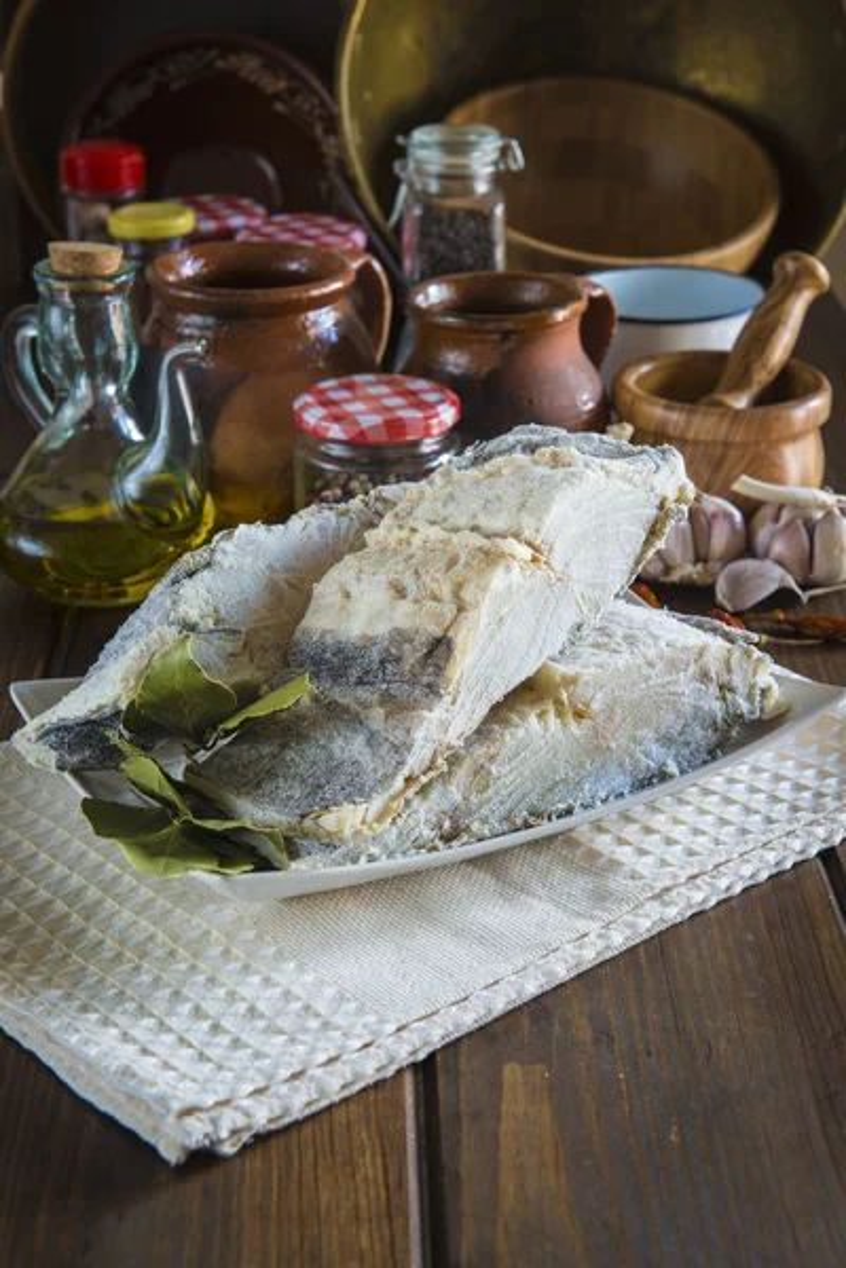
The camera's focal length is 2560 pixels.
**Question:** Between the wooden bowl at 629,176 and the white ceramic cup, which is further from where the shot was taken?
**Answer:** My answer is the wooden bowl.

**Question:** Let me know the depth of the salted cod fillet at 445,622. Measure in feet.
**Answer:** Around 3.2ft.

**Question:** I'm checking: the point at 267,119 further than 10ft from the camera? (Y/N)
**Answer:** N

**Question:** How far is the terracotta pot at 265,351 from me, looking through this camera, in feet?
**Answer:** 4.2ft from the camera.

